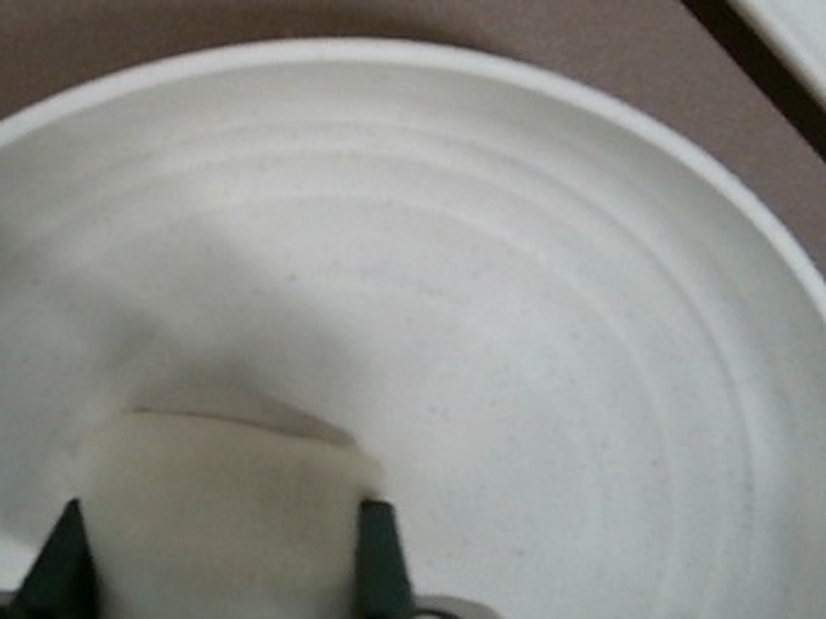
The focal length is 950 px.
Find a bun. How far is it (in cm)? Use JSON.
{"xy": [227, 576], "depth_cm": 13.2}
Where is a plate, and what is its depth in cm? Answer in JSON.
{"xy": [598, 321], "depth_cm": 15.8}
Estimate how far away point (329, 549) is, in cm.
13.7
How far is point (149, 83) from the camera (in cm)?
12.5
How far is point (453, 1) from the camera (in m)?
0.15
